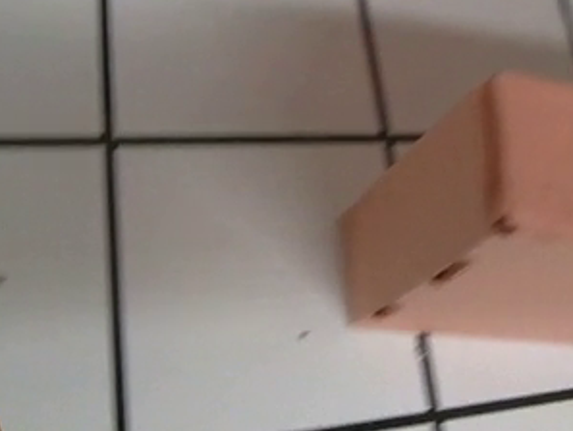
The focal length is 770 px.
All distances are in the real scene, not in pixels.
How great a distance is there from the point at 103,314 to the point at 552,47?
214 mm

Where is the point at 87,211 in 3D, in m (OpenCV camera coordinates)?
(-0.062, -0.002, 0.249)

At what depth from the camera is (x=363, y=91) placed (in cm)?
28.8

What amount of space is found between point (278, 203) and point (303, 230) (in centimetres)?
1.3

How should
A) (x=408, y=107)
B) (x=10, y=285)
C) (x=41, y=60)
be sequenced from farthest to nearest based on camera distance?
1. (x=408, y=107)
2. (x=41, y=60)
3. (x=10, y=285)

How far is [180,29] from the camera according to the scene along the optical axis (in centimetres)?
27.7

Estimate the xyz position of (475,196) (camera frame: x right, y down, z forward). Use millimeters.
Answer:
(45, -5, 177)

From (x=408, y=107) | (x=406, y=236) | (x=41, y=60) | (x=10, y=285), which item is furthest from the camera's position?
(x=408, y=107)

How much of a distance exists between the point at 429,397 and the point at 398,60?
0.419 feet

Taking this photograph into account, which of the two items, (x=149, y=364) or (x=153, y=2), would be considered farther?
(x=153, y=2)

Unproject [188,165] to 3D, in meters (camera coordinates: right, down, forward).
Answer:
(-0.033, -0.017, 0.262)

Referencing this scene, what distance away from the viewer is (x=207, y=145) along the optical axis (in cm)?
26.6

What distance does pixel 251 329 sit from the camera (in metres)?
0.25

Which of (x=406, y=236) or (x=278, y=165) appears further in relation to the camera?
(x=278, y=165)

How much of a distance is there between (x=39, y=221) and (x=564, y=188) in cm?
15.8

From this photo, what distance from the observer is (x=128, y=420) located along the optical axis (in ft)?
0.77

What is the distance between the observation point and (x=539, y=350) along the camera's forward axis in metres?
0.27

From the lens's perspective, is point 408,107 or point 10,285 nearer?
point 10,285

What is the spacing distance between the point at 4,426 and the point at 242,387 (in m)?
0.07

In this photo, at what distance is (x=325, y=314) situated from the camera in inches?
10.15

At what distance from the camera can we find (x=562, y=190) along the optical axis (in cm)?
17.2

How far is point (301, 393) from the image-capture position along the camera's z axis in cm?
24.8
